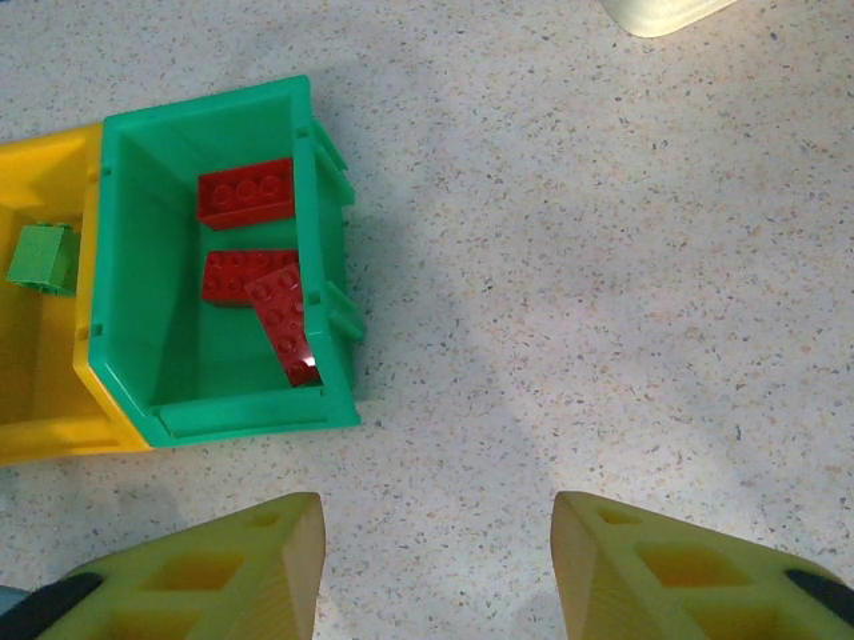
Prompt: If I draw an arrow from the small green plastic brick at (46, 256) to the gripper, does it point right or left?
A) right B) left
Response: A

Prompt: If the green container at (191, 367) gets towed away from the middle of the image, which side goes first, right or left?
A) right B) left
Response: B

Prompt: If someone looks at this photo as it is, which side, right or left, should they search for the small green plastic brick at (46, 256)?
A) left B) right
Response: A

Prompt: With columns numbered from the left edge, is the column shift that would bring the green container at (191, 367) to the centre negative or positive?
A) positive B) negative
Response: A

